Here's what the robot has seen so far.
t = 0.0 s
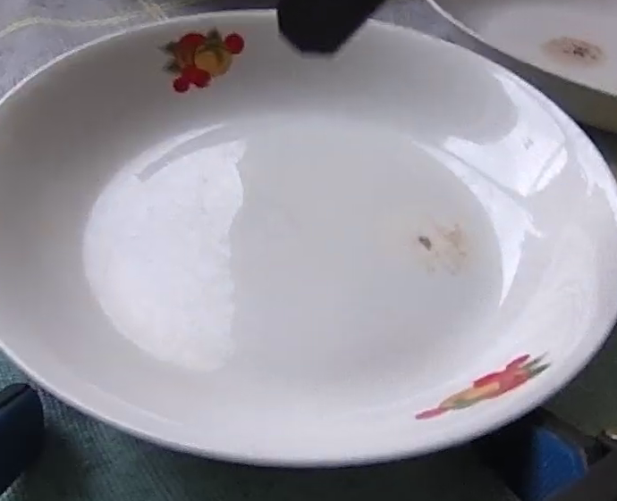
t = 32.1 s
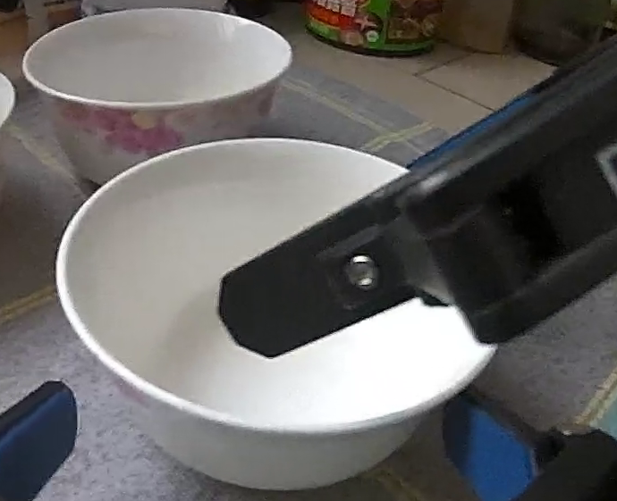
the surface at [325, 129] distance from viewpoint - 33.3 centimeters.
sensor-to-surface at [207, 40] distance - 30.6 centimeters.
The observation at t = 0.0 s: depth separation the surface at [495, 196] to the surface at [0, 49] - 6.8 centimeters.
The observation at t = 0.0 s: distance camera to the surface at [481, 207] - 19.8 centimeters.
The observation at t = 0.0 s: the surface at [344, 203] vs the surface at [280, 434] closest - The surface at [280, 434].
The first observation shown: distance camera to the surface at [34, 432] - 12.7 centimeters.
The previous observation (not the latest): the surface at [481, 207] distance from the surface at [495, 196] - 0.6 centimeters.
